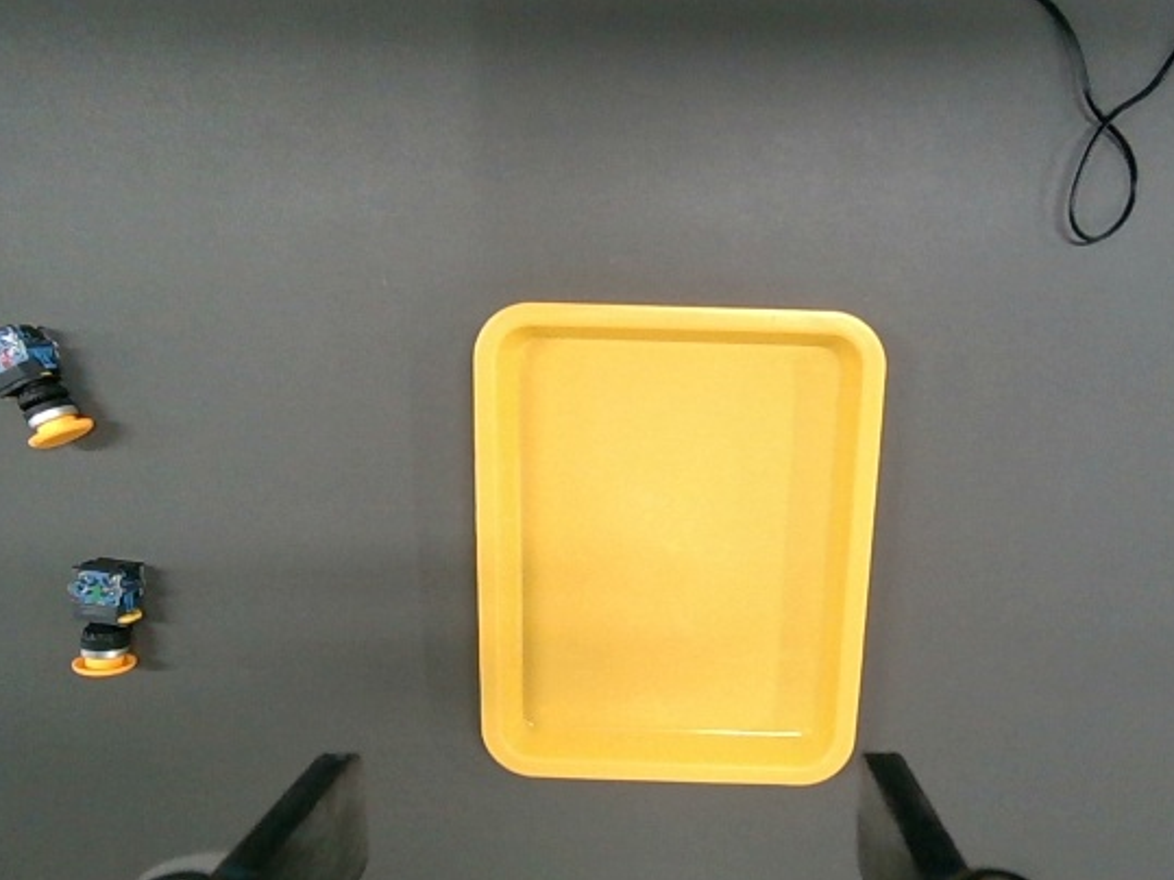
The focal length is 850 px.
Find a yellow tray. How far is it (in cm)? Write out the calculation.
Location: (676, 460)
Endpoints: (667, 778), (681, 307)
Span in pixels = sqrt((681 - 667)^2 + (778 - 307)^2) = 471 px
Actual span ≈ 33.0 cm
Distance from the camera = focal length * actual span / span in pixels = 850 * 33.0 / 471 = 59.6 cm
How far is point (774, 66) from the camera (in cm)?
52.7
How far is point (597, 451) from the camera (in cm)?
57.9
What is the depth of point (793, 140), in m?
0.54
